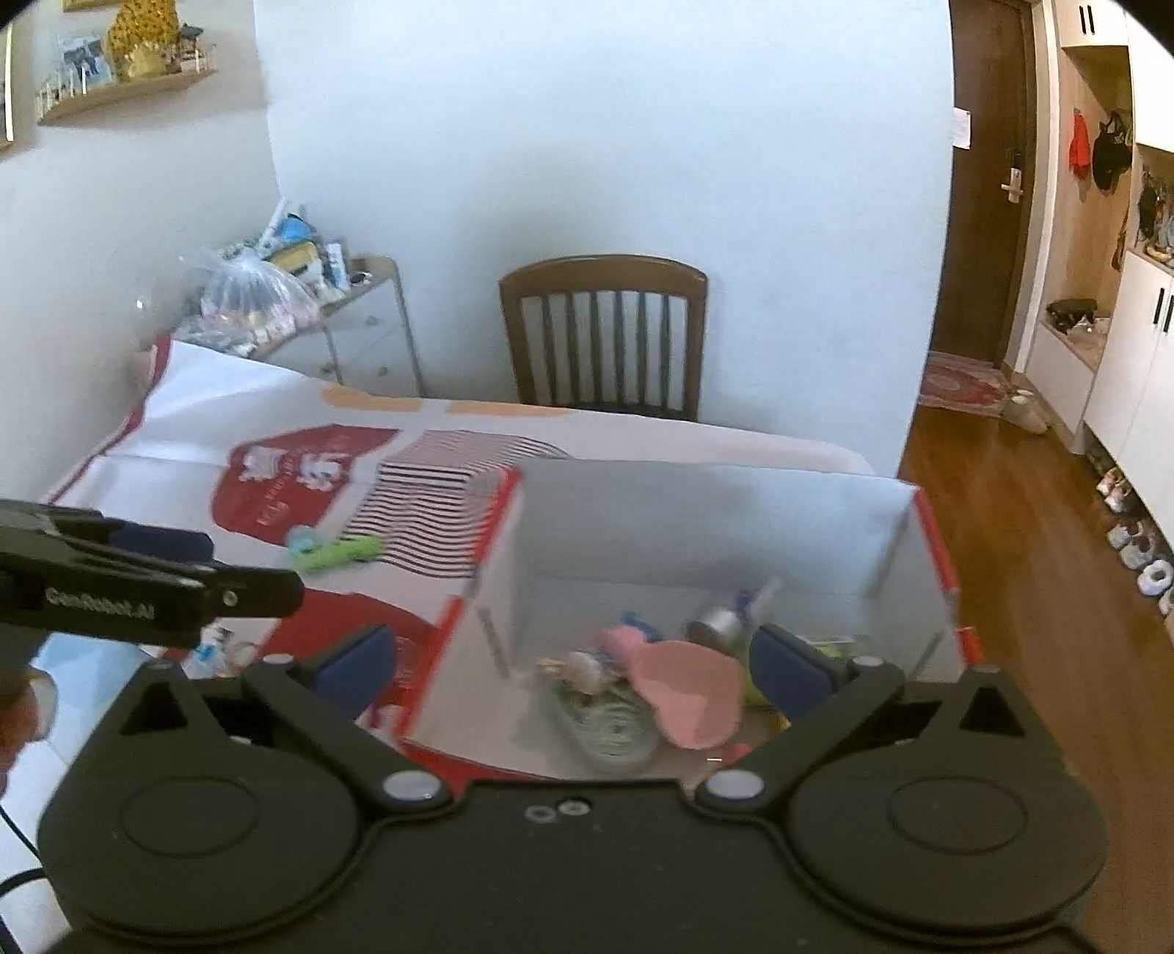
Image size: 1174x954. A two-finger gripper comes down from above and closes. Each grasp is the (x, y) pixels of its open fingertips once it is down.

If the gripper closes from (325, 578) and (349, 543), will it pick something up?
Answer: Yes

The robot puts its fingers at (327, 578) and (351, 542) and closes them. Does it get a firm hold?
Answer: Yes

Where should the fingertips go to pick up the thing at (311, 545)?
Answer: [[327, 585], [352, 536]]

